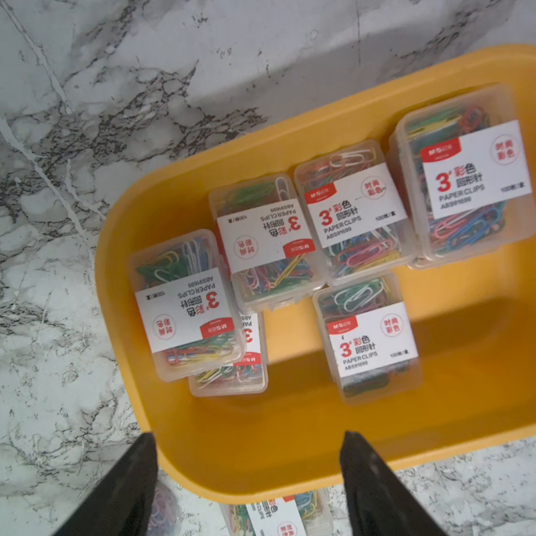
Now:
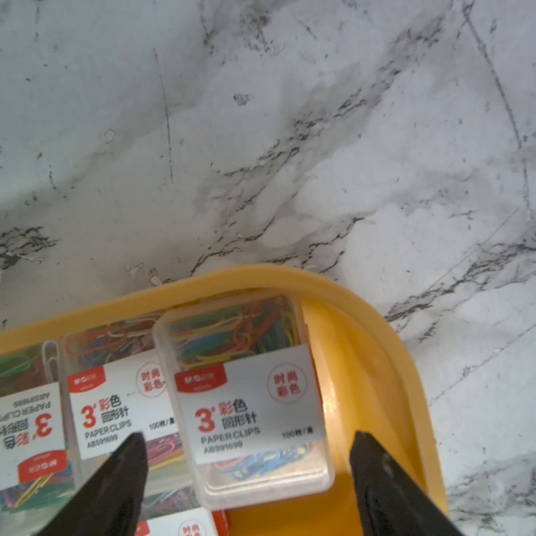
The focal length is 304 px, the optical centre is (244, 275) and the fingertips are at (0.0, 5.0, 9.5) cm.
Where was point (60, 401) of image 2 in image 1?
[301, 209]
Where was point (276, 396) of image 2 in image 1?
[497, 159]
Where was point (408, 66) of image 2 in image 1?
out of view
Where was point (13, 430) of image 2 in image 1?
[274, 225]
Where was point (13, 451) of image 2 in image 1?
[277, 237]
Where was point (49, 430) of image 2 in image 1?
[299, 226]
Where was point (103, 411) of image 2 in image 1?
[337, 212]
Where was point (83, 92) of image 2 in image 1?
[296, 4]
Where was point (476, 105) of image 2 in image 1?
out of view
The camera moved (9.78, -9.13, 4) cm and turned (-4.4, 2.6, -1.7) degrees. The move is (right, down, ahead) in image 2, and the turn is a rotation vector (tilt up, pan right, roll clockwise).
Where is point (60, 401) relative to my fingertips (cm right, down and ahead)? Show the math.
Match in image 1: (301, 209)
Lens distortion: small
Without the rotation = (301, 209) rotated by (4.4, -2.6, 1.7) degrees = (290, 186)
Disparity in x = 290 - 60 = 230 px
Pixels from centre = 290 - 244 = 46 px
Depth = (focal length · move right - pixels from centre · move ahead) / disparity = (304 · 9.78 - 46 · 4) / 230 = (2973.12 - 184) / 230 = 2789.12 / 230 = 12.1 cm
Right of the camera ≈ -7.4 cm
Down from the camera ≈ 4.7 cm
Offset = (right, down, depth) - fingertips = (-7.4, 4.7, 12.1) - (0.0, 5.0, 9.5) = (-7.4, -0.3, 2.6) cm
If I closed now, would that point be between the fingertips? no
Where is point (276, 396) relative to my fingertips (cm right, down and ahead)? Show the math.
Match in image 1: (497, 159)
Lens distortion: small
Without the rotation = (497, 159) rotated by (4.4, -2.6, 1.7) degrees = (485, 144)
Disparity in y = 144 - 396 = -252 px
Pixels from centre = 144 - 275 = -131 px
Depth = (focal length · move down - pixels from centre · move ahead) / disparity = (304 · (-9.13) - (-131) · 4) / (-252) = (-2775.52 - (-524)) / (-252) = -2251.52 / (-252) = 8.9 cm
Right of the camera ≈ 0.9 cm
Down from the camera ≈ 3.3 cm
Offset = (right, down, depth) - fingertips = (0.9, 3.3, 8.9) - (0.0, 5.0, 9.5) = (0.9, -1.7, -0.6) cm
If I closed now, would that point be between the fingertips? maybe
